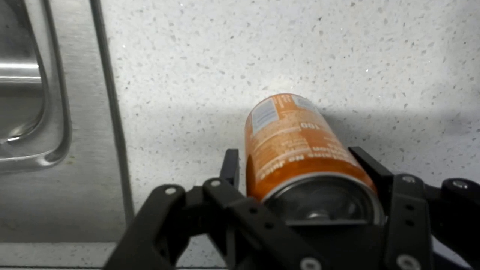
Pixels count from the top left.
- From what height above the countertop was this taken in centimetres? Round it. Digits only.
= 19
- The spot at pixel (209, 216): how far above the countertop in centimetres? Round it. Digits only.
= 10
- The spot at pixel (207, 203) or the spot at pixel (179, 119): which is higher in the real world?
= spot at pixel (207, 203)
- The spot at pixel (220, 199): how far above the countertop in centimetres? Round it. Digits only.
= 10
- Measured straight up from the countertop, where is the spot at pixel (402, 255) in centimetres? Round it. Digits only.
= 14
